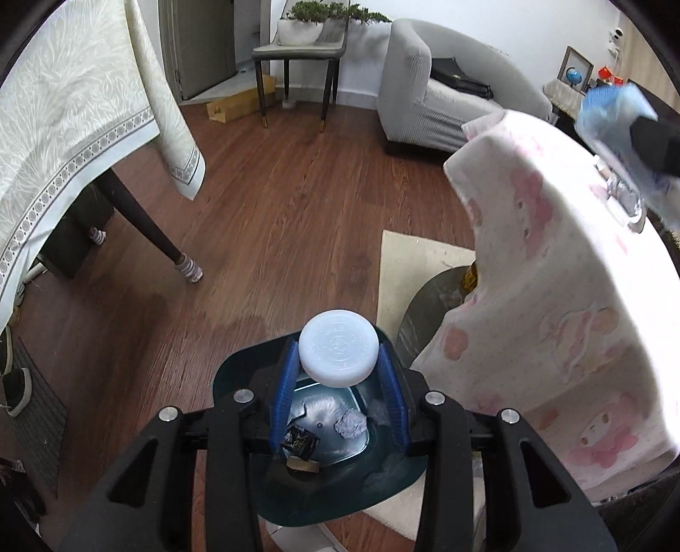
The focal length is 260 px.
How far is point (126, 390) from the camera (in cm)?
45.5
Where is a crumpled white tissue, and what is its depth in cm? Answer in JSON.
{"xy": [352, 425], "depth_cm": 46.2}
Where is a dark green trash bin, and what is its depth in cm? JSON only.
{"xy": [238, 370], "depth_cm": 29.9}
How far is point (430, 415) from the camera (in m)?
0.069
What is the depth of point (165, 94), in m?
0.246
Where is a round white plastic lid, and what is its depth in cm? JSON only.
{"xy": [339, 353], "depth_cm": 12.1}
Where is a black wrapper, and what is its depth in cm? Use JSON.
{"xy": [300, 442], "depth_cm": 44.2}
